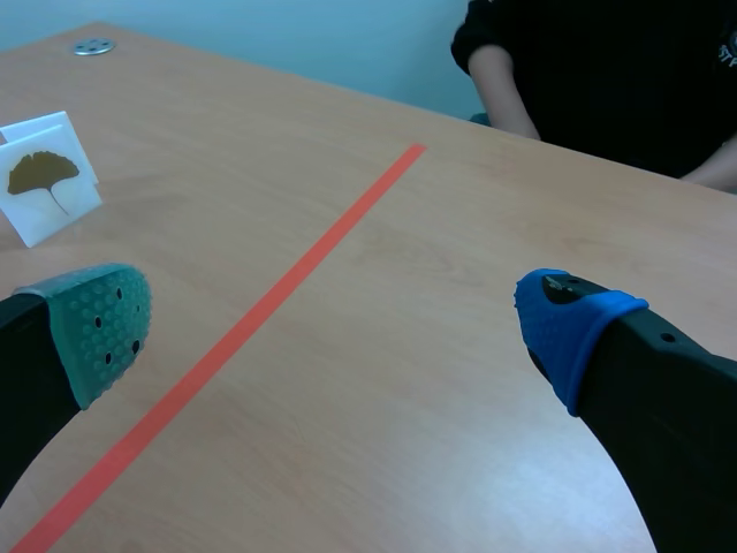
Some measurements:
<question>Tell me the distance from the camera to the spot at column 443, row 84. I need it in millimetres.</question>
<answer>1092</answer>
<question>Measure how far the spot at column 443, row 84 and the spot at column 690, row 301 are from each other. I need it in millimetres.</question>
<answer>839</answer>
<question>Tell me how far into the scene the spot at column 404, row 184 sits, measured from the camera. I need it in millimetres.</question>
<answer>543</answer>
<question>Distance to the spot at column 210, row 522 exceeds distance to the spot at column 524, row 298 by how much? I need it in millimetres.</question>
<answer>185</answer>
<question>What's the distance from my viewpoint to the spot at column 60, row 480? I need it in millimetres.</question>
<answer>308</answer>
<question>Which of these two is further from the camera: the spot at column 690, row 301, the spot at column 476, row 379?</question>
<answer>spot at column 690, row 301</answer>
